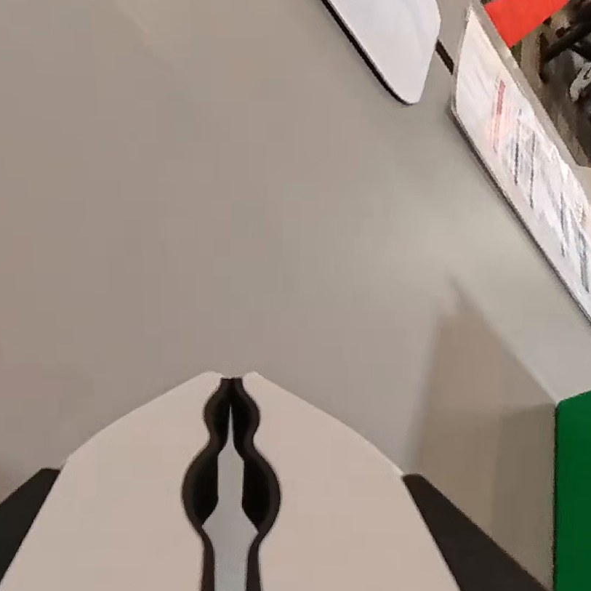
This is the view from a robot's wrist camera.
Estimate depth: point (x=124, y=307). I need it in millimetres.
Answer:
approx. 178 millimetres
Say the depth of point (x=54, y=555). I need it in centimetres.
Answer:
approx. 7.2 centimetres
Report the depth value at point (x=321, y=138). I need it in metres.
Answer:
approx. 0.311 metres
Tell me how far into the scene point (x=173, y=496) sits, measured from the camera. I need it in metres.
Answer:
approx. 0.085 metres
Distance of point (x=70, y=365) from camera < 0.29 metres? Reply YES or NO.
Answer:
YES
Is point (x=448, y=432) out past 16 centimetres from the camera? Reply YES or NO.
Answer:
YES
